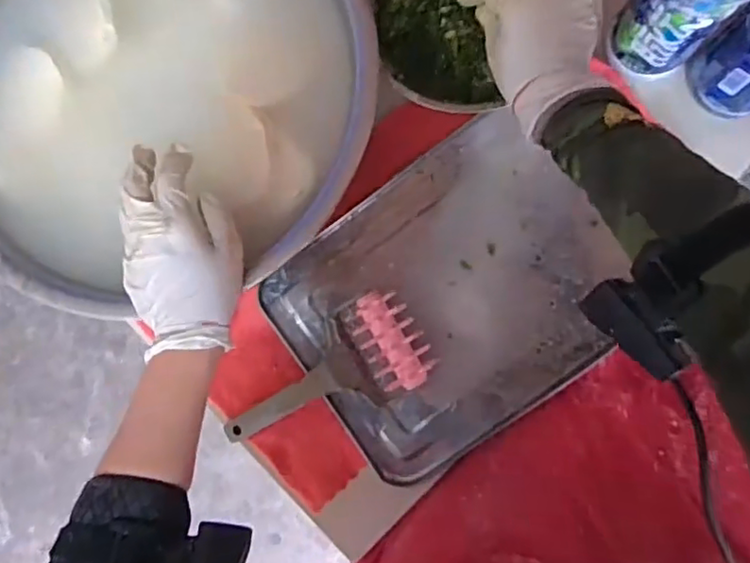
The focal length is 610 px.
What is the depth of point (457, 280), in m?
0.539
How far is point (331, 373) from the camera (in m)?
0.520
